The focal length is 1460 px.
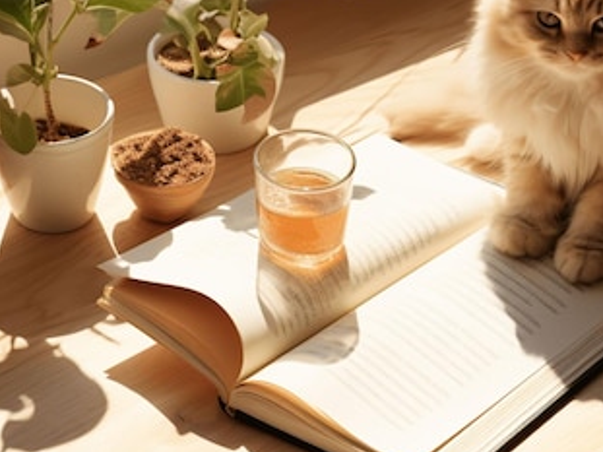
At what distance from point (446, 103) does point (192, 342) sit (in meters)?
0.41

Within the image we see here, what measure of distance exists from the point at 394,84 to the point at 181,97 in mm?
245

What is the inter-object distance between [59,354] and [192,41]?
328mm

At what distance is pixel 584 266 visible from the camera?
3.94 feet

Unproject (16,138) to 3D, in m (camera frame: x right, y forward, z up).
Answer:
(-0.24, 1.21, 0.07)

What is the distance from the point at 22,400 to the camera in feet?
3.71

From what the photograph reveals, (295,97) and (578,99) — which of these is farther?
(295,97)

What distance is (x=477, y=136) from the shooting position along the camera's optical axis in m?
1.39

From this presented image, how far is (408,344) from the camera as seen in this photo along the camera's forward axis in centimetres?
115

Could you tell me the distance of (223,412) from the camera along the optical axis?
1116 mm

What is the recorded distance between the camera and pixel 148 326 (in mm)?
1162

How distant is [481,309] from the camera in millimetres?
1182

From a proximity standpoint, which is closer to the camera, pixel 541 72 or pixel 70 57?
pixel 541 72

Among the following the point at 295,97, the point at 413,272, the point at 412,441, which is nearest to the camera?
the point at 412,441

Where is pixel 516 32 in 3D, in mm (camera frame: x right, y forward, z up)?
(187, 1263, 168)

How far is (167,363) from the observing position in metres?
1.16

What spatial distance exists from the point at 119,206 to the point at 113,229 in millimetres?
38

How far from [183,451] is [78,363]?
0.14 meters

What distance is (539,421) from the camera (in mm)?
1089

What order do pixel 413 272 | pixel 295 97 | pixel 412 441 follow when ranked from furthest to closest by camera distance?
pixel 295 97, pixel 413 272, pixel 412 441

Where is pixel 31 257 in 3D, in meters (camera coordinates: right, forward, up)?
(-0.23, 1.28, -0.03)

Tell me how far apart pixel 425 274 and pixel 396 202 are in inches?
3.3

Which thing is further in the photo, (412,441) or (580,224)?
(580,224)
